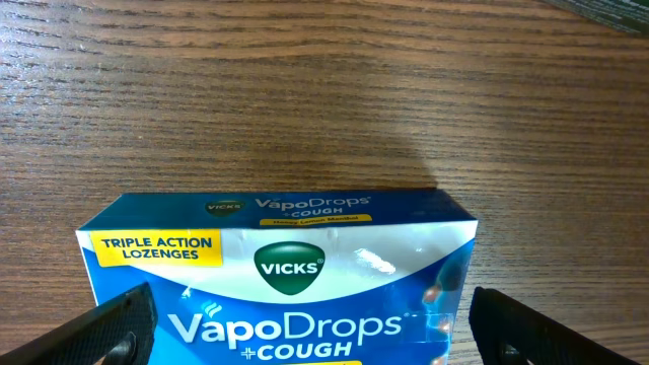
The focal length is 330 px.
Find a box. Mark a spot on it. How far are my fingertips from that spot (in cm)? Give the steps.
Where the fingertips would meet: at (320, 302), depth ≈ 9.5 cm
Box: at (298, 278), depth ≈ 9.4 cm
Ahead = object depth − fingertip depth = 9.4 − 9.5 = -0.1 cm
Right of the fingertips ≈ -0.6 cm
Down from the fingertips ≈ -0.7 cm
Distance = √(ahead² + right² + down²) = √((-0.1)² + (-0.6)² + (-0.7)²) = 0.9 cm
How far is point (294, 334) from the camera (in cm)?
10.0
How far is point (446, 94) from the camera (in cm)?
10.9
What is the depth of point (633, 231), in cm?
13.9
